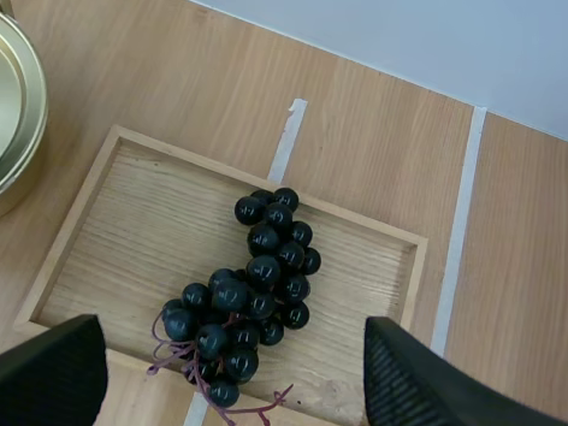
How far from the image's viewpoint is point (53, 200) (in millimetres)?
356

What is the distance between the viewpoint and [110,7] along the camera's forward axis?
16.15 inches

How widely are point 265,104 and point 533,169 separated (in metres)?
0.26

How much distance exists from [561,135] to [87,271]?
438 mm

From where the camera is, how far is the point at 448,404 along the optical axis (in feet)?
0.23

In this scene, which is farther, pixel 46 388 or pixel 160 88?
pixel 160 88

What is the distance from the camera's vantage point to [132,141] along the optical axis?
1.167 feet

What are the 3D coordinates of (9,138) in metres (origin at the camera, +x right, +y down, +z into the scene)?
(-0.173, -0.047, 0.292)

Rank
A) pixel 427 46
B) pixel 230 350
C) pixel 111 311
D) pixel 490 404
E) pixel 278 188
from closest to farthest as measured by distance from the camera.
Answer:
pixel 490 404
pixel 230 350
pixel 111 311
pixel 278 188
pixel 427 46

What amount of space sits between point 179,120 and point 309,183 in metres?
0.12

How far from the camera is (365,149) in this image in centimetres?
41.0

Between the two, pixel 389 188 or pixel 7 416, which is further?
pixel 389 188

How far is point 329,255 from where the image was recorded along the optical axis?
369 millimetres

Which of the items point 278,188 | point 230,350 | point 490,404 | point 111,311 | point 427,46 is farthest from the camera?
point 427,46

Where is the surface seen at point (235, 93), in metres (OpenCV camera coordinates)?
(-0.042, -0.104, 0.406)

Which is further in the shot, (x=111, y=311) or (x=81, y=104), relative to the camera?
(x=81, y=104)

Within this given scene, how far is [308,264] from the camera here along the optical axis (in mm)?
336

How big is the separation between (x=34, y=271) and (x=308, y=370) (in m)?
0.21

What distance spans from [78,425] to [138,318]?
24.0cm

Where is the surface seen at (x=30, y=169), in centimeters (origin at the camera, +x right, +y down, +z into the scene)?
(-17.8, -3.1, 32.7)

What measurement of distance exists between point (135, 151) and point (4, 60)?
0.345 feet

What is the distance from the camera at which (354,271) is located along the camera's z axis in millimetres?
368

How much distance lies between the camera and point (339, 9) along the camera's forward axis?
38.1 cm
